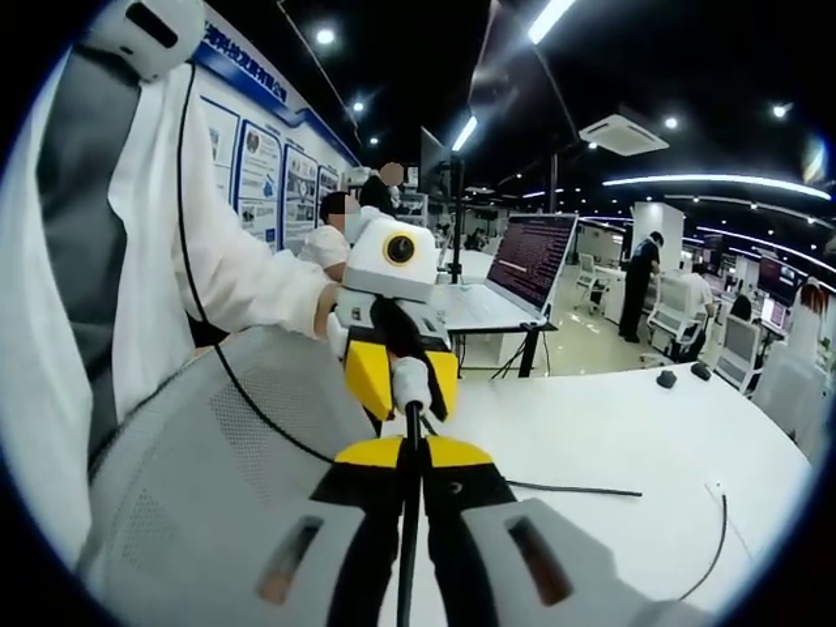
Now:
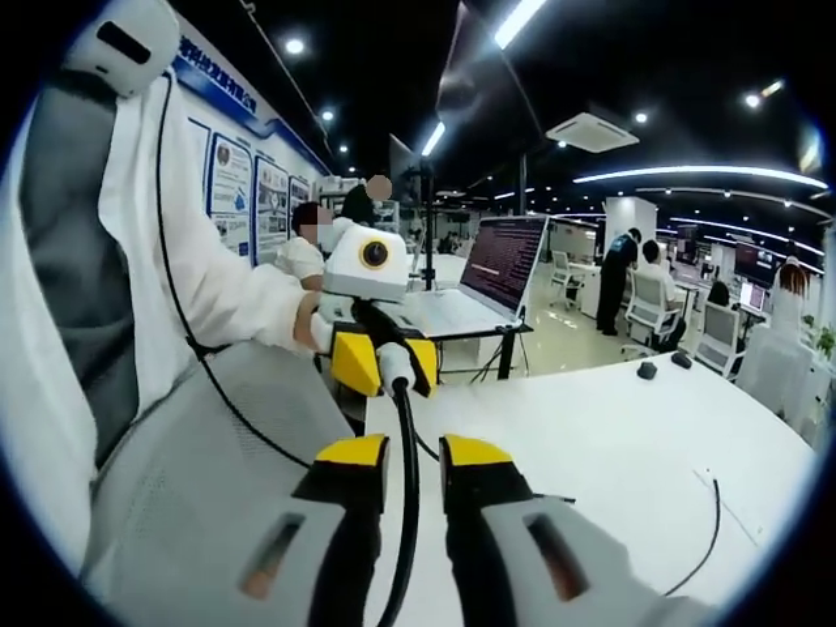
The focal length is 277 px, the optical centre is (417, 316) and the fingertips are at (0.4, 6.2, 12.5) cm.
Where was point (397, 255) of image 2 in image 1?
[424, 250]
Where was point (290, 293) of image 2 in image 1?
[311, 282]
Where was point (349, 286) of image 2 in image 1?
[371, 283]
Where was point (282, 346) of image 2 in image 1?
[302, 332]
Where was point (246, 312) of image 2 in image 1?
[263, 302]
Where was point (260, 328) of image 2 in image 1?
[277, 318]
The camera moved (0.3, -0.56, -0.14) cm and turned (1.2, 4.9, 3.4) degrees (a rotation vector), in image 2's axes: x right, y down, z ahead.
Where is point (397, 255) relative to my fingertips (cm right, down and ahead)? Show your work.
Same point in image 1: (424, 250)
Lens distortion: small
Corrected for the turn = (424, 250) rotated by (-1.2, -4.9, -3.4) degrees = (397, 256)
Parallax in y = 256 - 255 = 1 px, too small to triangulate
Depth: about 24.8 cm
Right of the camera = (x - centre x) * depth / focal length = (397 - 417) * 24.8 / 277 = -1.8 cm
Down from the camera = (y - centre y) * depth / focal length = (255 - 316) * 24.8 / 277 = -5.5 cm
From the fingertips = (right, down, depth) - fingertips = (-1.8, -5.5, 24.8) - (0.4, 6.2, 12.5) = (-2.2, -11.7, 12.3) cm
Is that point where the fingertips would close? no
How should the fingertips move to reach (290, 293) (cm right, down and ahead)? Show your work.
Same point in image 1: (311, 282)
Lens distortion: small
Corrected for the turn = (311, 282) rotated by (-1.2, -4.9, -3.4) degrees = (281, 294)
Parallax in x = 281 - 290 = -9 px, too small to triangulate
Depth: about 30.2 cm
Right of the camera: about -15.0 cm
Down from the camera: about -2.7 cm
From the fingertips = (right, down, depth) - fingertips = (-15.0, -2.7, 30.2) - (0.4, 6.2, 12.5) = (-15.4, -8.9, 17.7) cm
Is that point where the fingertips would close? no
